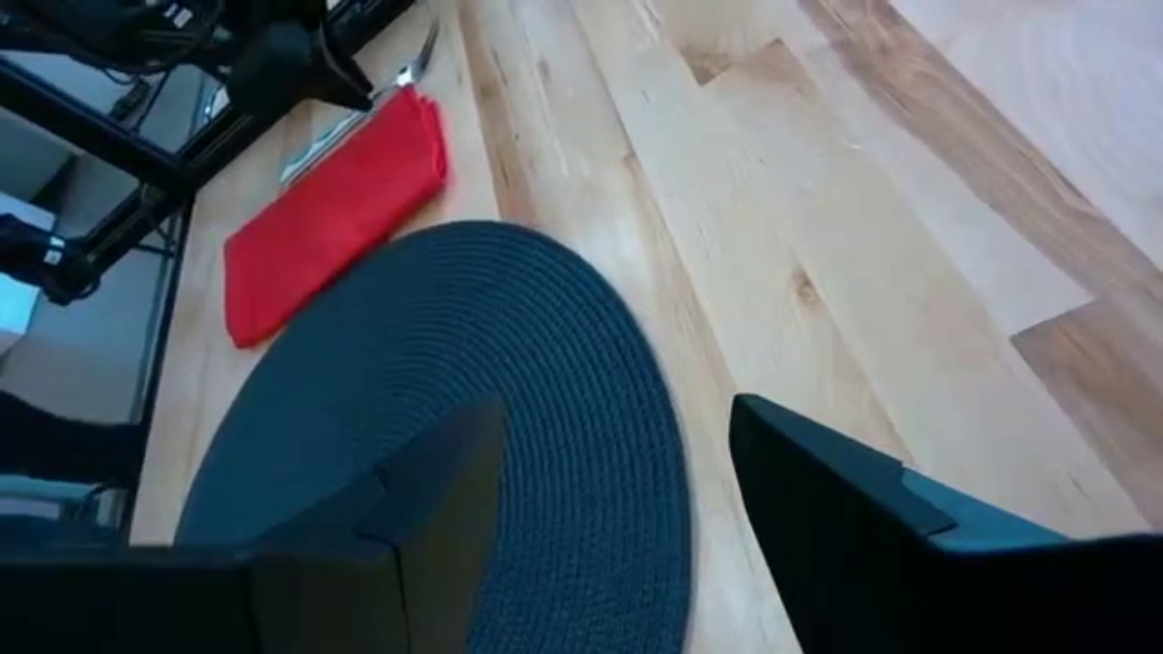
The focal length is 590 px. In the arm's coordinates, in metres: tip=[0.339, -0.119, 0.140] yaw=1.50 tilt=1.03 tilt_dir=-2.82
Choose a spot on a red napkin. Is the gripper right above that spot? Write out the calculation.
Red napkin: pixel (353, 198)
Where the gripper would land: (813, 553)
Offset right in the picture ≈ -0.280 m
Offset up in the picture ≈ 0.281 m
Picture right, in the arm's axes = (cos(yaw), sin(yaw)) = (cos(1.50), sin(1.50)) = (0.071, 0.997)
Picture up, in the arm's axes = (-sin(yaw), cos(yaw)) = (-0.997, 0.071)
Move = offset right × picture right + offset up × picture up = -0.280 × (0.071, 0.997) + 0.281 × (-0.997, 0.071) = (-0.300, -0.259) m
Goal = tip + move = (0.339, -0.119) + (-0.300, -0.259) = (0.039, -0.378) m
Length of the move = √((-0.300)² + (-0.259)²) = 0.396 m
Lined up (within 0.02 m)? 0.396 ≥ 0.02, so no
